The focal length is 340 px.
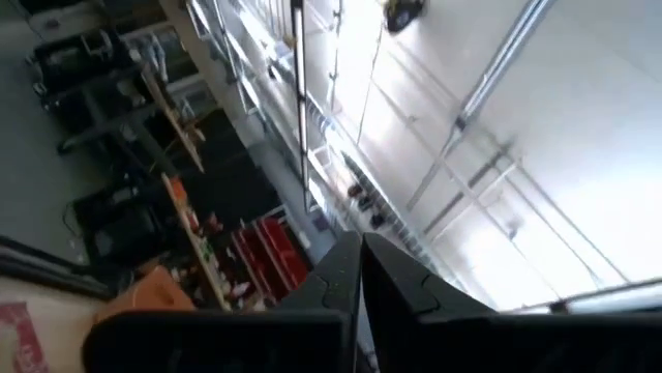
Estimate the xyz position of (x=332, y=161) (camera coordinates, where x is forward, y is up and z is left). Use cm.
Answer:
(445.2, 37.7, 0.8)

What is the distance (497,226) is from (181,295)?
2.533 metres

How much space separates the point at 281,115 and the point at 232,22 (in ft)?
4.380

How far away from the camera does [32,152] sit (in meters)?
2.501

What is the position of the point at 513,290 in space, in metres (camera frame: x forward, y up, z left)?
(2.878, -0.874, -1.563)

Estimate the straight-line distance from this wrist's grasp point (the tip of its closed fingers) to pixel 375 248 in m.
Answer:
0.020

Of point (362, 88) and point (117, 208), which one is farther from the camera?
point (362, 88)

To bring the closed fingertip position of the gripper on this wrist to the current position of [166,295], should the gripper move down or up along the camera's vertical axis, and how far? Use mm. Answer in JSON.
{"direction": "down", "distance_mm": 196}

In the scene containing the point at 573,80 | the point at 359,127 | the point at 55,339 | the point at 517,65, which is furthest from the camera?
the point at 359,127

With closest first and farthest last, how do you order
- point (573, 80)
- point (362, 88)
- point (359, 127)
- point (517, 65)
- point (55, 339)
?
1. point (55, 339)
2. point (573, 80)
3. point (517, 65)
4. point (362, 88)
5. point (359, 127)

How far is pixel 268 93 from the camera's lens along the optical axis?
454.5 centimetres

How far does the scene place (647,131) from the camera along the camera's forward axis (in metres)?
1.574

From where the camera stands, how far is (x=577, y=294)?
7.216 feet

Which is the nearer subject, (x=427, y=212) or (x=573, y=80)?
(x=573, y=80)

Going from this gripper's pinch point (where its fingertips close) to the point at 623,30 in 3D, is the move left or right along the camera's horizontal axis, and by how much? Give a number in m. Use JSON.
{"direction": "right", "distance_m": 1.291}

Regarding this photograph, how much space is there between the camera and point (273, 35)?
12.868 feet

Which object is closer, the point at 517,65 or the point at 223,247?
the point at 517,65

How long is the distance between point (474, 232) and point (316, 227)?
2200 millimetres

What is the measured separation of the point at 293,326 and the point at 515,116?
2.443 metres

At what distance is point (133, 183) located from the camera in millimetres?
2871

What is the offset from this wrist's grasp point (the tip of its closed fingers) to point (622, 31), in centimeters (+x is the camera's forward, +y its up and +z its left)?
(138.3, 72.9, -129.1)

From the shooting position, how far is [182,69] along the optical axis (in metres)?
4.277

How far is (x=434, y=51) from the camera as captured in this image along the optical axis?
242.6 centimetres

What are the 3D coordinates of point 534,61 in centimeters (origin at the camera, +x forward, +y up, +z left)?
(186.9, 72.0, -113.4)

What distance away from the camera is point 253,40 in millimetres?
4282

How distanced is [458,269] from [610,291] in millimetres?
1515

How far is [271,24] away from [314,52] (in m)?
0.706
